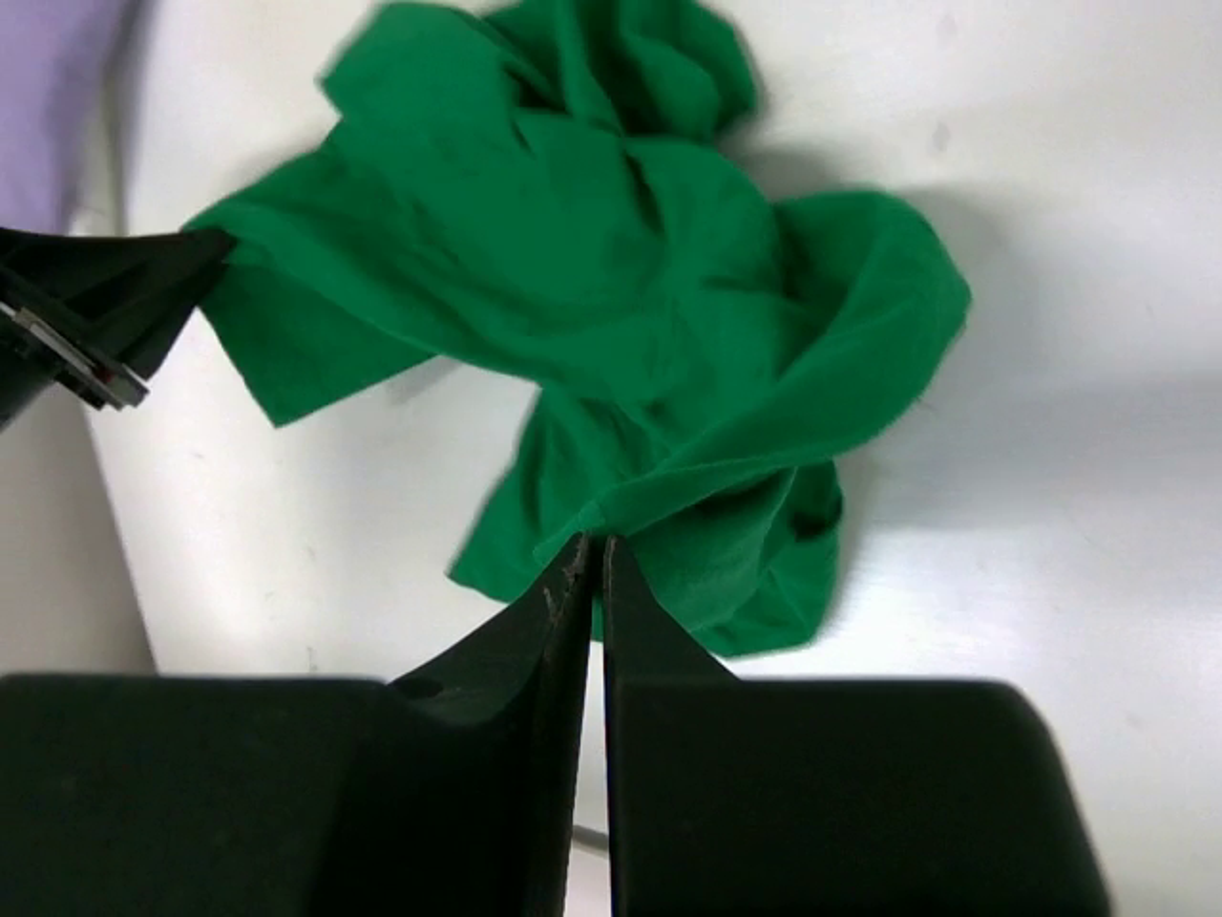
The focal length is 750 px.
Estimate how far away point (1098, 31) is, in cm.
23.8
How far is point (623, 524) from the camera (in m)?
0.160
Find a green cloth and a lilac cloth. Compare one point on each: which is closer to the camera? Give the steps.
Green cloth: at (520, 205), depth ≈ 32.1 cm
Lilac cloth: at (58, 42), depth ≈ 49.5 cm
Depths: 32.1 < 49.5
Closer: green cloth
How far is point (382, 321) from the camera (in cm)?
34.6
